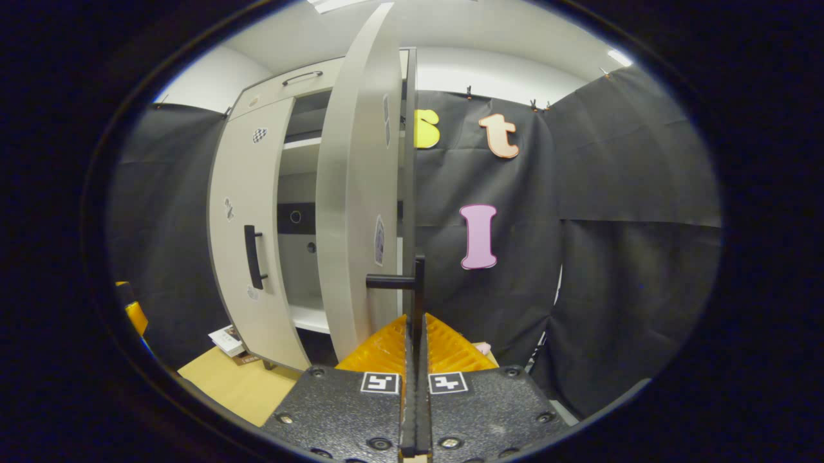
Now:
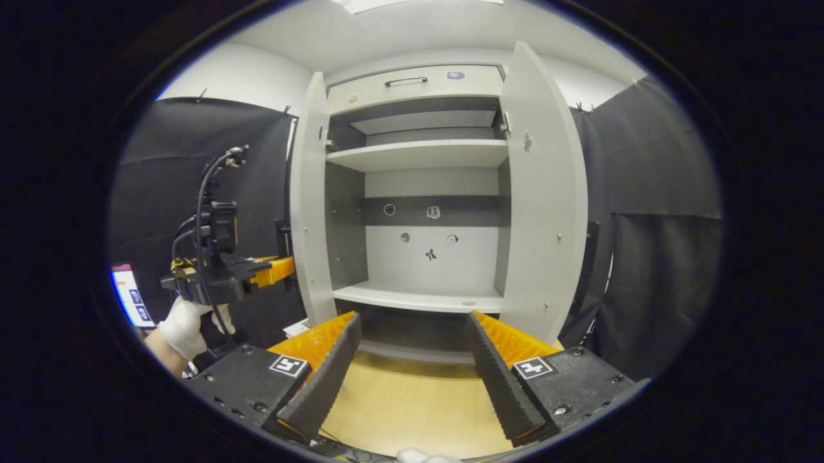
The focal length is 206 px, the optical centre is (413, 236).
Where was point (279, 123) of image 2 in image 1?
[217, 125]
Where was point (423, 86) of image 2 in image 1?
[315, 81]
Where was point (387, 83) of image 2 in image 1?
[285, 82]
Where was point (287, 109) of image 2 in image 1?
[228, 111]
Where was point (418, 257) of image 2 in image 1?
hidden
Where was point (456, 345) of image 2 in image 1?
hidden
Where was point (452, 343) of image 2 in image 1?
hidden
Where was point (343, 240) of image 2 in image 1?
hidden
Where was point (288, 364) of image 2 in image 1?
on the gripper
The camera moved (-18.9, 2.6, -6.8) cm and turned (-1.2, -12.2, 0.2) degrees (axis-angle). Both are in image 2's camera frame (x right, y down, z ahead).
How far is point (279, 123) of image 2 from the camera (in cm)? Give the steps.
Match in image 1: (217, 125)
Lens distortion: too large to triangulate
Depth ≈ 85.8 cm
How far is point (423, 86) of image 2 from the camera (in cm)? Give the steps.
Match in image 1: (315, 81)
Lens distortion: too large to triangulate
Depth ≈ 40.8 cm
